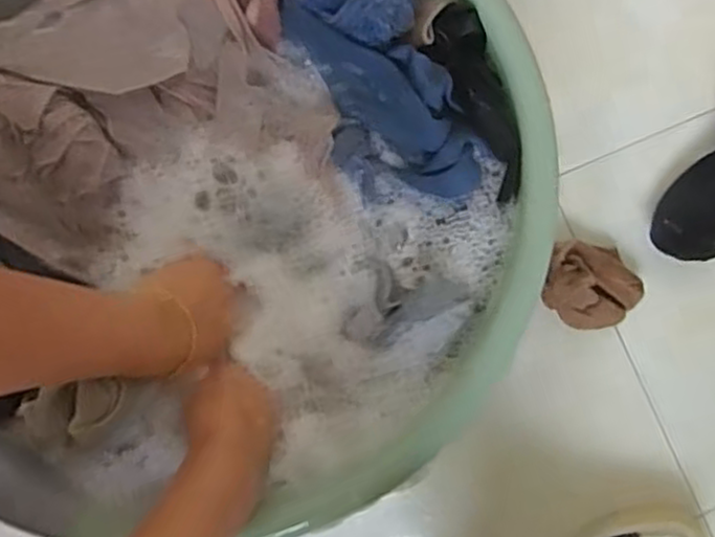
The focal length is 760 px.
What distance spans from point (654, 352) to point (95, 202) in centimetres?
44.4

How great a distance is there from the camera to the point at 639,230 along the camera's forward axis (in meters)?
0.629

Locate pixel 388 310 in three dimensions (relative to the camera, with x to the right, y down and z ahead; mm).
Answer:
(21, 25, 484)

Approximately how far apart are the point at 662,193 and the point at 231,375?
38.2cm

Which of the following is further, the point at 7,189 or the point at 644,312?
the point at 644,312

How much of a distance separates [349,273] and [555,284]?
0.201 m

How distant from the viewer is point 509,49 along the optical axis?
48.9cm

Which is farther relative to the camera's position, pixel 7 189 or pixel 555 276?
pixel 555 276

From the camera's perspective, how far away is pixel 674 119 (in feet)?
2.094

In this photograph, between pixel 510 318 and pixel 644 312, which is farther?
pixel 644 312

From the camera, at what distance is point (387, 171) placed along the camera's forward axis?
49.8cm

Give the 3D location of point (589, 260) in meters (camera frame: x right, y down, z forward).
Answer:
(0.193, -0.006, 0.617)

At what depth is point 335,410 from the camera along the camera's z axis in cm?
50.1

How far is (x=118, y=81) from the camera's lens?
497mm

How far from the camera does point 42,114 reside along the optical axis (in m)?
0.497

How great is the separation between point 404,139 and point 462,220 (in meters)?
0.064

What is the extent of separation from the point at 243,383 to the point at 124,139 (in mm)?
174

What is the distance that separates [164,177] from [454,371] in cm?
22.6

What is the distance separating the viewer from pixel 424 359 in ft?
1.601

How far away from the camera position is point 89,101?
0.506 meters

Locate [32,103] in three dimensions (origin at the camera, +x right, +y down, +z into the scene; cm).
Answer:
(-19.6, -10.4, 49.7)
